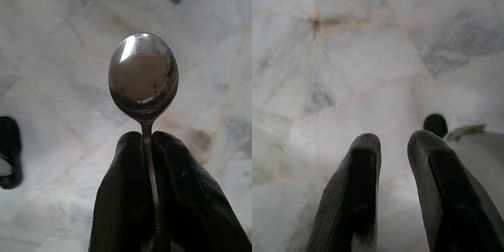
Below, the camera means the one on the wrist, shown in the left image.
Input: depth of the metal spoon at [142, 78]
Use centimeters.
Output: I'd say 10.5 centimeters.
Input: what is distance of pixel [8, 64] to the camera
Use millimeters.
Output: Its depth is about 598 millimeters.
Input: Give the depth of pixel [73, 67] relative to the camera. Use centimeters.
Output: That's 62.5 centimeters.
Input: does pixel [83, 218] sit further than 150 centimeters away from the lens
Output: no
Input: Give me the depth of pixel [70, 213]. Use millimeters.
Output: About 649 millimeters.
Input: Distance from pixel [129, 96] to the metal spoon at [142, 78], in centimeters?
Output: The distance is about 1.1 centimeters.
